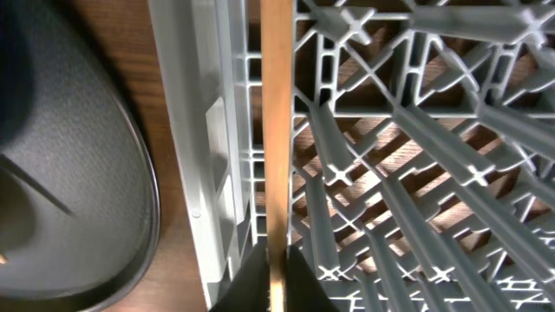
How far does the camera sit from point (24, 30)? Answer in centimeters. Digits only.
17.4
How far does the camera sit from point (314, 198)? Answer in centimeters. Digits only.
17.9
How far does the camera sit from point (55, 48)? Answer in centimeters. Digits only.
17.8
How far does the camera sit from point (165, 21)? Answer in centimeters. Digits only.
7.8
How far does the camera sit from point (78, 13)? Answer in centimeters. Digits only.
17.2
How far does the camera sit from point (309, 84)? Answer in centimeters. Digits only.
17.4
